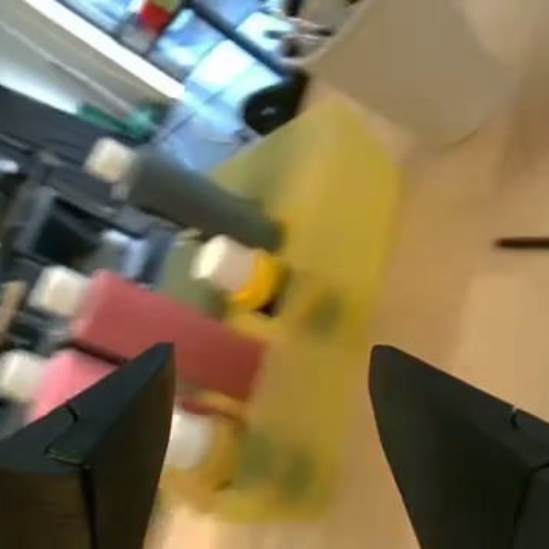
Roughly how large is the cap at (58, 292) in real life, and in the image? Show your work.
Actual size ≈ 3.1 cm
Opposite edges: (49, 312), (70, 268)
Size in the image = √((70 - 49)² + (312 - 268)²) = 49 px
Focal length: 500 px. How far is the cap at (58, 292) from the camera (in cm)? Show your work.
Distance from the camera = focal length · actual size / size in the image = 500 · 3.1 / 49 = 31.6 cm
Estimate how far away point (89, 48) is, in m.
3.740
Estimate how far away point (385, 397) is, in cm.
9.7
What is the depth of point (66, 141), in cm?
299.7
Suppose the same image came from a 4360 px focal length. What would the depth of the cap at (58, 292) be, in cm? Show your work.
Distance from the camera = focal length · actual size / size in the image = 4360 · 3.1 / 49 = 275.8 cm
